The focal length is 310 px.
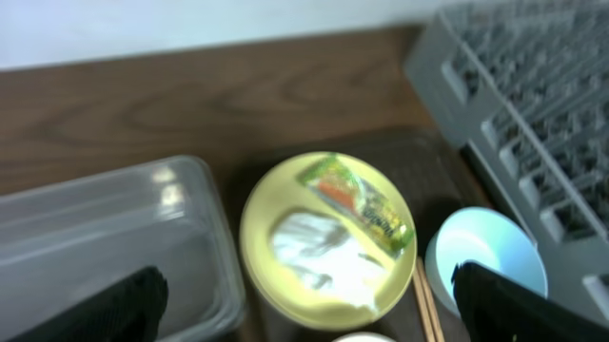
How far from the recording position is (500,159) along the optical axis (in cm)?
36.2

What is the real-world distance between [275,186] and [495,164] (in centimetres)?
26.5

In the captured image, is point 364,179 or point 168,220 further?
point 364,179

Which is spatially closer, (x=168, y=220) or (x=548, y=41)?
(x=168, y=220)

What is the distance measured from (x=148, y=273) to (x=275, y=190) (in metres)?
0.261

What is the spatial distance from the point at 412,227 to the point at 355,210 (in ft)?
0.214

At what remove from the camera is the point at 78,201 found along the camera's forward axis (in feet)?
0.835

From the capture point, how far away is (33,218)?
25.3 cm

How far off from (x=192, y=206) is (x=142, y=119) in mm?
140

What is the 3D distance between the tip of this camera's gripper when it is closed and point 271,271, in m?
0.230

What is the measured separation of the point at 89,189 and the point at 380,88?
1.258 ft

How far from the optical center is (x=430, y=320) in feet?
1.054

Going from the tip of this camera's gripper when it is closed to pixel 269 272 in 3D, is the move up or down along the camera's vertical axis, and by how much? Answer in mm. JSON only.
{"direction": "down", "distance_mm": 68}

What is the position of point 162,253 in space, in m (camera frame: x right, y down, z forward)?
(-0.144, 0.081, 0.306)

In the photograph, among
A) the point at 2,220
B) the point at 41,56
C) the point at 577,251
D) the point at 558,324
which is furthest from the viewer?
the point at 41,56

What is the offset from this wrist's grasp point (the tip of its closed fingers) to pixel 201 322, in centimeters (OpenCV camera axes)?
(-9.5, 10.3, 18.3)

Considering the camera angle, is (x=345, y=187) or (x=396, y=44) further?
(x=396, y=44)

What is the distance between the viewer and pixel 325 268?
1.002ft

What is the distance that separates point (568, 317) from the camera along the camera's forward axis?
6.0 cm

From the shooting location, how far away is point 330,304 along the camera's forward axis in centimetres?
31.1

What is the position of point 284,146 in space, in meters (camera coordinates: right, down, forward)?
(-0.029, -0.031, 0.389)

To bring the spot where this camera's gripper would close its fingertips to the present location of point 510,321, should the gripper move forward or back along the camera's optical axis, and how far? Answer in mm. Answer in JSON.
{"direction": "back", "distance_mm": 24}

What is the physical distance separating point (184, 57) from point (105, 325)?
0.429m

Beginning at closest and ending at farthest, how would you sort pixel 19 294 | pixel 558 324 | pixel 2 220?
pixel 558 324 < pixel 2 220 < pixel 19 294

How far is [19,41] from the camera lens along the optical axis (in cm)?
34.8

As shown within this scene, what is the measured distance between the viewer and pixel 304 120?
16.28 inches

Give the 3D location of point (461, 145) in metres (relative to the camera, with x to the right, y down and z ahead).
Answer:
(0.206, -0.034, 0.409)
